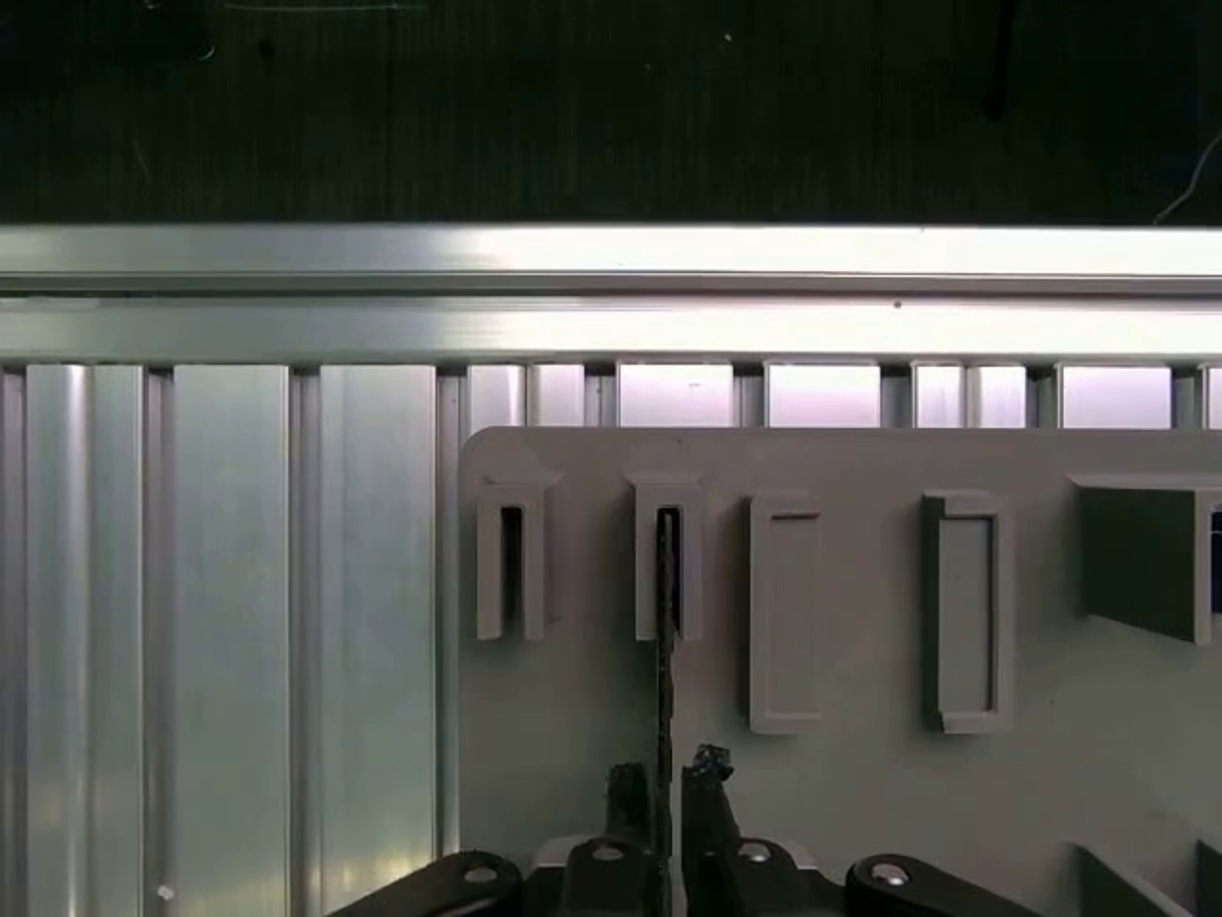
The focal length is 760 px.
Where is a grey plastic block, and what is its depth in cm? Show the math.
Pixel: (969, 543)
Edge pixels: (969, 491), (969, 732)
Apparent span = 732 - 491 = 241 px
Physical span ≈ 5.9 cm
Distance = focal length × physical span / apparent span = 760 × 5.9 / 241 = 18.6 cm
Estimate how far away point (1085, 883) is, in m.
0.192
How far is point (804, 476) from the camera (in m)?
0.195
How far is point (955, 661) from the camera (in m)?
0.186
